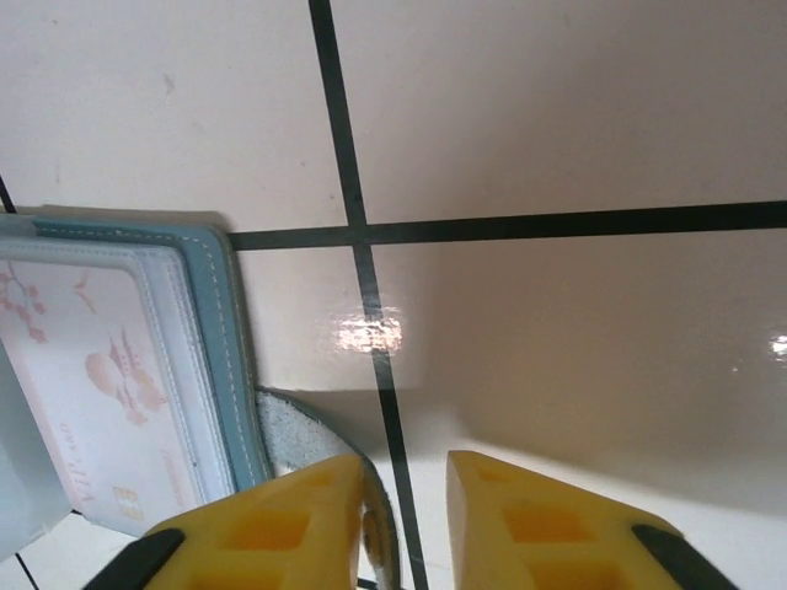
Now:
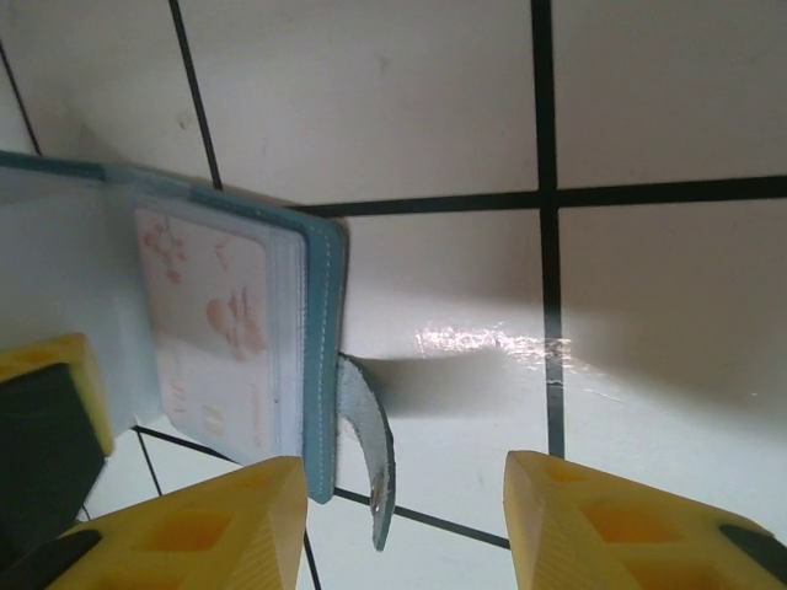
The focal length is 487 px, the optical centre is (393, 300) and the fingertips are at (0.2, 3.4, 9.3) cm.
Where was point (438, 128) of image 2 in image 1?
[236, 157]
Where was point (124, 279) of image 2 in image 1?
out of view
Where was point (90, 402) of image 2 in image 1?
out of view
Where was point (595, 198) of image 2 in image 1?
[406, 235]
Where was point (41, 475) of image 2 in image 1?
out of view
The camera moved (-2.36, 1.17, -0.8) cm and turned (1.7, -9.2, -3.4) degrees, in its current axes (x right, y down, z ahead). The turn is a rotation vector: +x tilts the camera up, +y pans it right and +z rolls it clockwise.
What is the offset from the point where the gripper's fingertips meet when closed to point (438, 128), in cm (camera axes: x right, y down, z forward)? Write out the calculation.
In image 1: (236, 157)
Lens distortion: small
Corrected for the turn = (236, 157) rotated by (-1.7, 9.2, 3.4) degrees = (327, 171)
Shift in x = 327 − 438 = -111 px
Pixels from centre = 327 − 393 = -66 px
Depth = (focal length × move right − pixels from centre × move ahead) ÷ shift = (487 × (-2.36) − (-66) × (-0.8)) ÷ (-111) = (-1149.32 − 52.8) ÷ (-111) = -1202.12 ÷ (-111) = 10.8 cm
Right of the camera = (x − centre x) × depth ÷ focal length = (438 − 393) × 10.8 ÷ 487 = 1.0 cm
Down from the camera = (y − centre y) × depth ÷ focal length = (128 − 300) × 10.8 ÷ 487 = -3.8 cm
Offset = (right, down, depth) − fingertips = (1.0, -3.8, 10.8) − (0.2, 3.4, 9.3) = (0.8, -7.2, 1.5) cm
Would closing now pinch that exact spot? no
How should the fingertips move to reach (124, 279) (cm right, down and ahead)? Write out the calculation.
In image 1: out of view, so can't triangulate
Depth ≈ 17.1 cm
Right of the camera = (x − centre x) × depth ÷ focal length = (124 − 393) × 17.1 ÷ 487 = -9.4 cm
Down from the camera = (y − centre y) × depth ÷ focal length = (279 − 300) × 17.1 ÷ 487 = -0.7 cm
Offset = (right, down, depth) − fingertips = (-9.4, -0.7, 17.1) − (0.2, 3.4, 9.3) = (-9.6, -4.1, 7.8) cm
Would closing now pinch that exact spot? no
